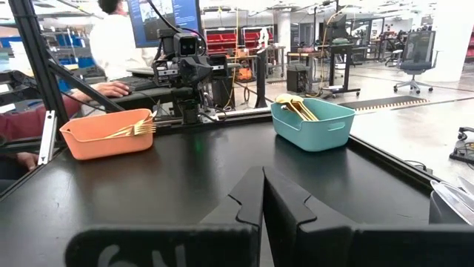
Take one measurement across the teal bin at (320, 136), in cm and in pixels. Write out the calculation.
Real size ≈ 19.6 cm
Opposite edges: (271, 114), (348, 135)
Size in the image = sqrt((348 - 271)^2 + (135 - 114)^2) = 80 px
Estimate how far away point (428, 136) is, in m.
2.308
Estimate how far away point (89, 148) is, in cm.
55.2
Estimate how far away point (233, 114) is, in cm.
75.9
